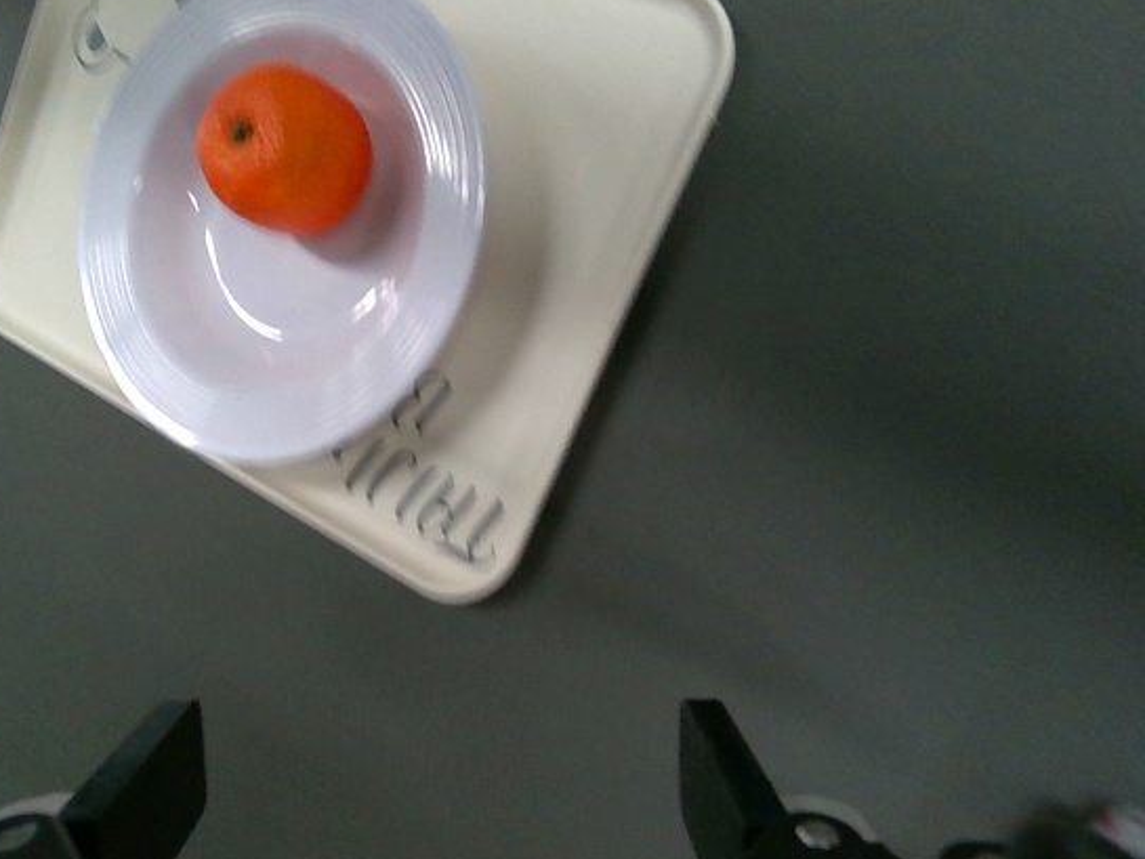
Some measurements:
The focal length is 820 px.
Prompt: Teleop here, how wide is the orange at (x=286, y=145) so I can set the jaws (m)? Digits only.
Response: 0.071

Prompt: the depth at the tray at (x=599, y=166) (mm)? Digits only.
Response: 330

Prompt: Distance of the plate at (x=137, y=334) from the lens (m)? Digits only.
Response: 0.410

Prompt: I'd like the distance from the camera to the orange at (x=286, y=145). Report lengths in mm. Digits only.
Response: 322

